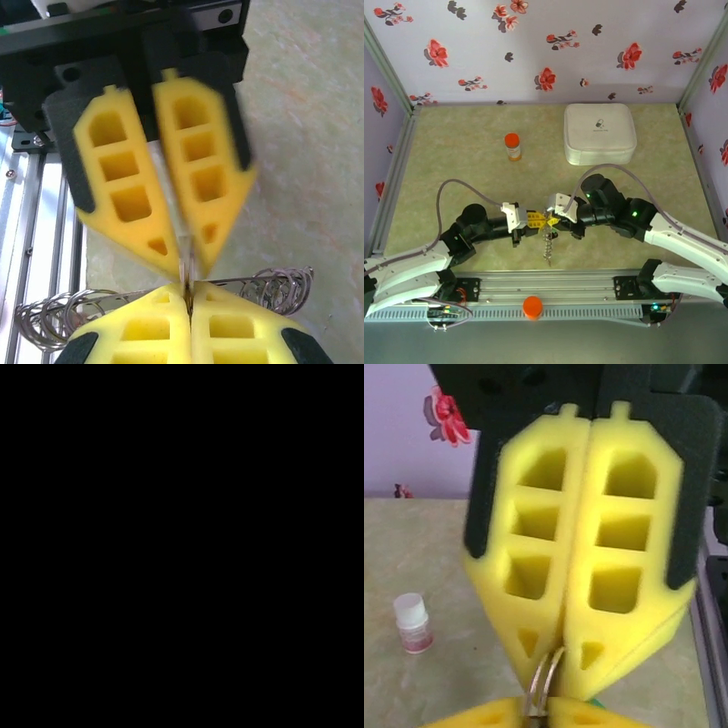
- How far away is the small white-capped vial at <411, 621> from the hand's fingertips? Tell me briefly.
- 310 mm.
